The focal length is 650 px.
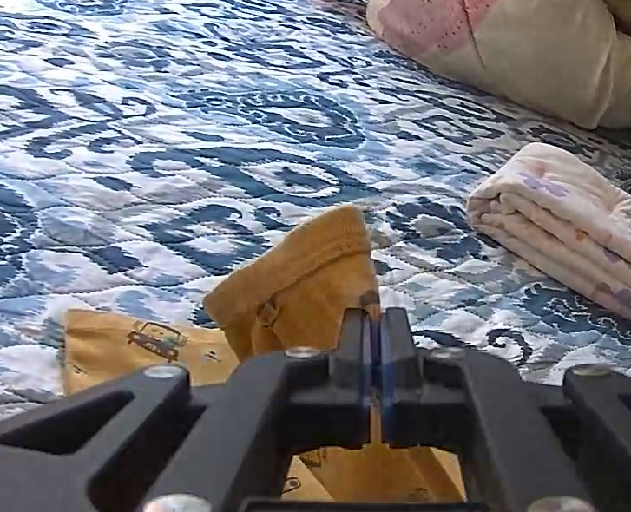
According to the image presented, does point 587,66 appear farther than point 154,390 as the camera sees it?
Yes

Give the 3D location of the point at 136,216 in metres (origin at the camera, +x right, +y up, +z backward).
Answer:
(-0.136, 0.028, -0.479)

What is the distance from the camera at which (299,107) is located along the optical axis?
2.420ft

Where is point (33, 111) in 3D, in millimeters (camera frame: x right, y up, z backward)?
(-270, 129, -562)

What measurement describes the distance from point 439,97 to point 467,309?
490mm

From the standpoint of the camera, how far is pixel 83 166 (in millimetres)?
505

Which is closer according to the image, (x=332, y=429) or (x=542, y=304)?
(x=332, y=429)

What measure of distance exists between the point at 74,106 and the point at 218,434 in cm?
58.0

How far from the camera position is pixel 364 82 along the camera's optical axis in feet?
2.822

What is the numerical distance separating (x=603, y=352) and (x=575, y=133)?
1.824 ft

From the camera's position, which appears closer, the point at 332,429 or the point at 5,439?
the point at 5,439

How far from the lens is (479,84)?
38.82 inches

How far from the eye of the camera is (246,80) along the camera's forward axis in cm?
76.1

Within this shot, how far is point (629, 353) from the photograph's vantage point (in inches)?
20.32

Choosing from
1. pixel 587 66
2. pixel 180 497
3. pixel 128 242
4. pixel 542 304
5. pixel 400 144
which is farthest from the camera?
pixel 587 66

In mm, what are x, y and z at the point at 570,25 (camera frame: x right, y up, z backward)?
(367, 327, -838)

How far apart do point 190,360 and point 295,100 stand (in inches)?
17.56

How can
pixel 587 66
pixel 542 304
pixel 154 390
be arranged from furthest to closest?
pixel 587 66 → pixel 542 304 → pixel 154 390

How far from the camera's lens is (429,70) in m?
1.024

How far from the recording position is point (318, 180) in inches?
23.72

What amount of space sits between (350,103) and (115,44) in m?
0.302

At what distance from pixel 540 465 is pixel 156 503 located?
44mm

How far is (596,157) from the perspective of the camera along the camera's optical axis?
892 millimetres
